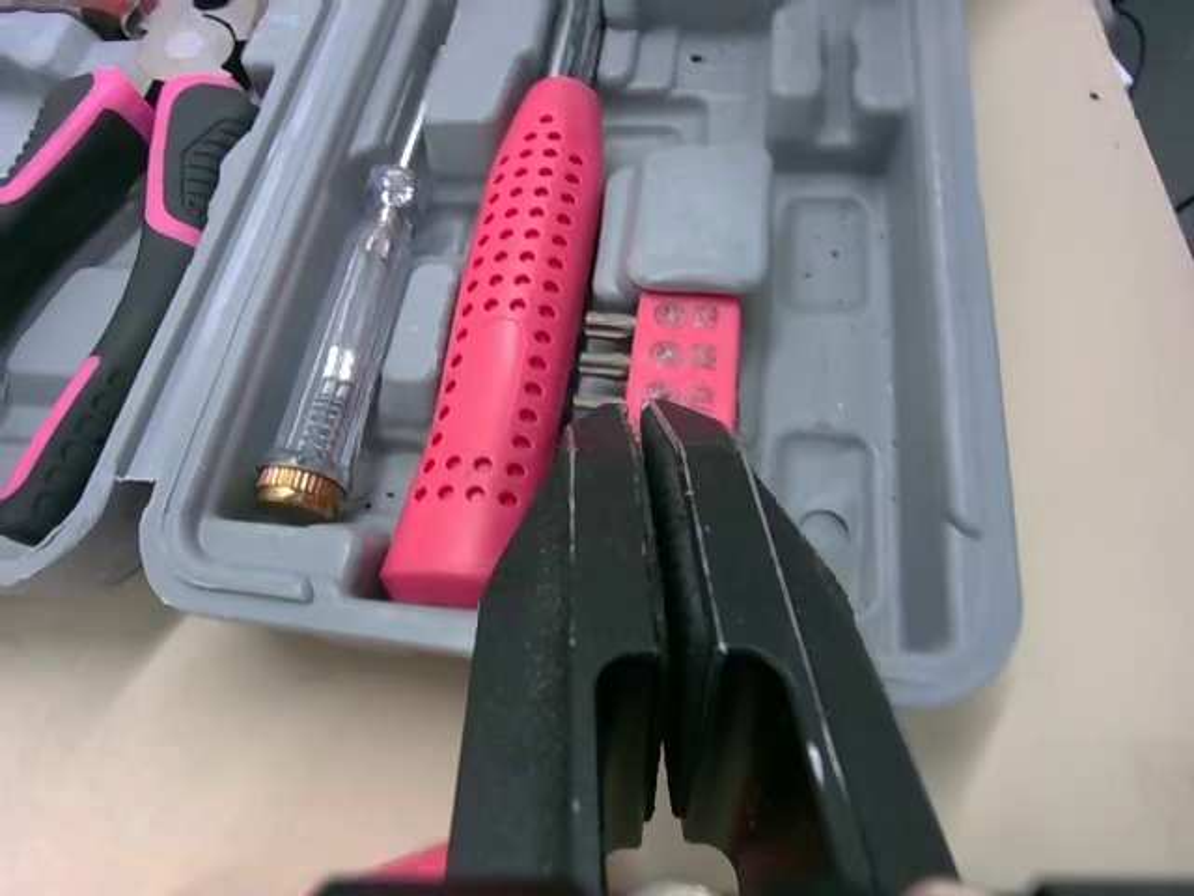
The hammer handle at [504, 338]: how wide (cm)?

roughly 2.1 centimetres

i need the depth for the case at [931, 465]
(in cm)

roughly 10.2 centimetres

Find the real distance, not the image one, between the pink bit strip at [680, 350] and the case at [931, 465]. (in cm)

roughly 4.0 centimetres

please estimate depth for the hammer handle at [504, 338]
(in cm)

roughly 11.5 centimetres

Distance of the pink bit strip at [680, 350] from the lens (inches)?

roughly 4.5 inches

